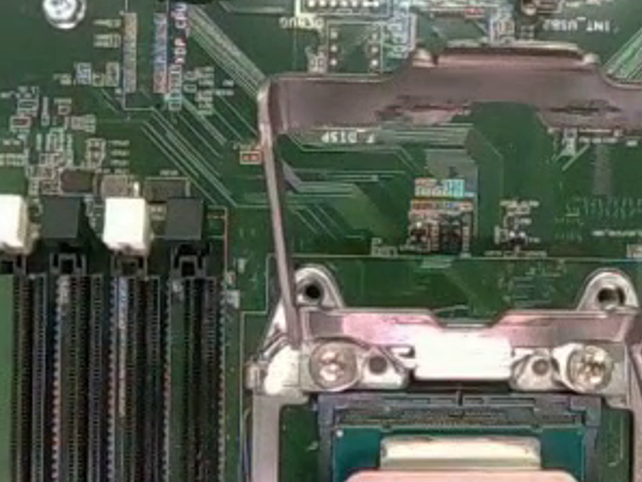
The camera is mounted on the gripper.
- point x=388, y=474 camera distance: 151 millimeters
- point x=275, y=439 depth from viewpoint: 161 millimeters
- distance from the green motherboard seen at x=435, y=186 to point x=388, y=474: 53 millimeters
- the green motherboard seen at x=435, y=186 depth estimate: 160 millimeters
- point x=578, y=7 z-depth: 158 millimeters
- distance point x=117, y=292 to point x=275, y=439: 39 millimeters
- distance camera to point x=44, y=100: 165 millimeters
